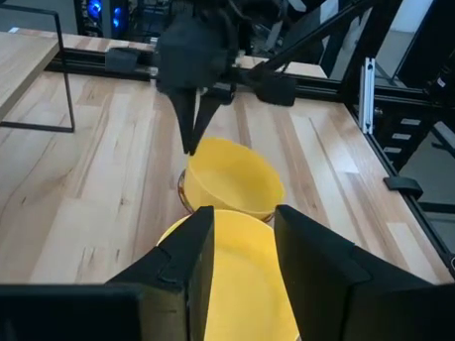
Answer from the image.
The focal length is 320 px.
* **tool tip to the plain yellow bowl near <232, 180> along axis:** 26.8 cm.
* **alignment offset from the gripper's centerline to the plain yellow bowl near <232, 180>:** Right by 0.6 cm and down by 9.6 cm.
